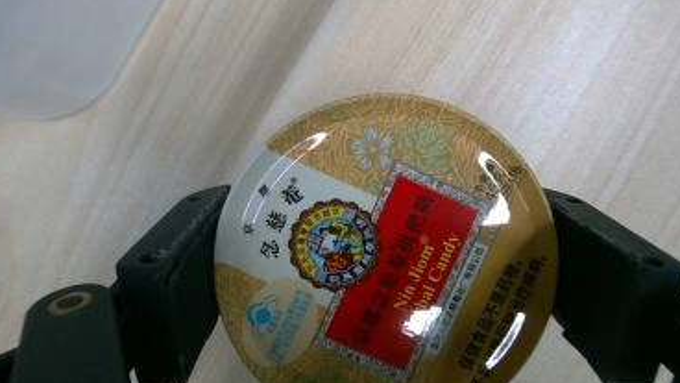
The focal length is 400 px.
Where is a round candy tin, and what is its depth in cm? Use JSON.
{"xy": [387, 254], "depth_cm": 7.8}
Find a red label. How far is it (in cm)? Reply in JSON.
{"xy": [387, 311], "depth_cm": 7.8}
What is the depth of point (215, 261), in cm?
8.1
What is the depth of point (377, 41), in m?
0.12
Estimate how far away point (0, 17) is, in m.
0.12
